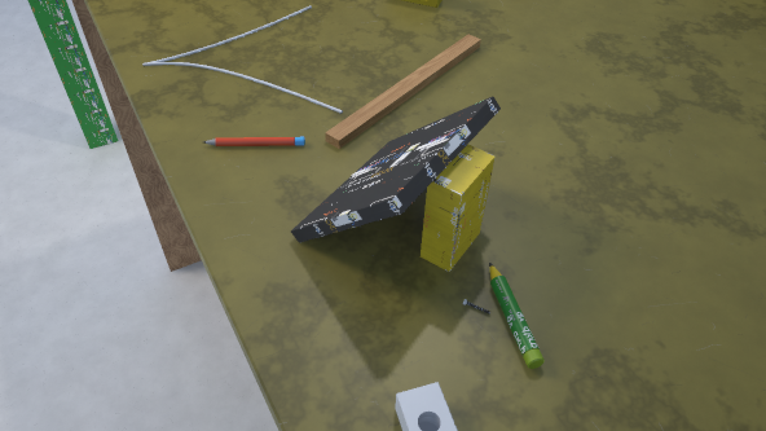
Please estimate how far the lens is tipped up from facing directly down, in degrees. 44 deg.
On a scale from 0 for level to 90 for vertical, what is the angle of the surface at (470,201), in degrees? 90 deg.
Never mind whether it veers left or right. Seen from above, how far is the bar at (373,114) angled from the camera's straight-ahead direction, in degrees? 38 deg.
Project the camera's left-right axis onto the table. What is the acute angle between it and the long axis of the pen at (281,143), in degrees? 3 deg.
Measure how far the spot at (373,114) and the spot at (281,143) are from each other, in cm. 10.9 cm.
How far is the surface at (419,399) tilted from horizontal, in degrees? 0 deg.
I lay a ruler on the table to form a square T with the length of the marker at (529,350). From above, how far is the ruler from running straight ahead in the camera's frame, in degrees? 77 deg.
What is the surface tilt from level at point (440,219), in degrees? 90 deg.
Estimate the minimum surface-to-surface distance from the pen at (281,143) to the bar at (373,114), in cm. 2.2 cm.
